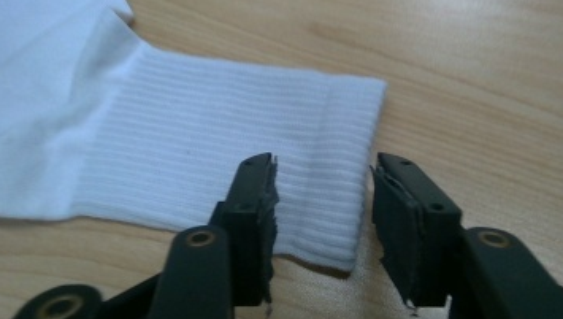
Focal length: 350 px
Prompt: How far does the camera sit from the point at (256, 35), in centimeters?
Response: 15 centimeters

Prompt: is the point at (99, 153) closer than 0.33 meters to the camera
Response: Yes

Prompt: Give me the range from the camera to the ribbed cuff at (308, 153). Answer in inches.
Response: 5 inches

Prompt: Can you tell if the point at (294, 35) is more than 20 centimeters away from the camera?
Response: No

